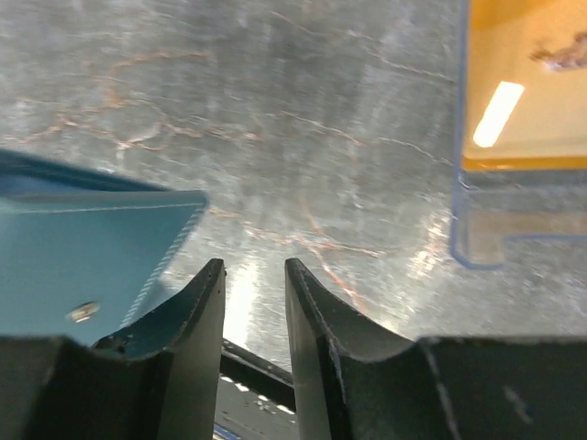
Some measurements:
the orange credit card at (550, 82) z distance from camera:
135 millimeters.
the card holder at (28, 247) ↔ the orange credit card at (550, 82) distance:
160 millimeters.
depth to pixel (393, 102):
170 millimeters.
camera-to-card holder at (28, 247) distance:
87 millimeters.
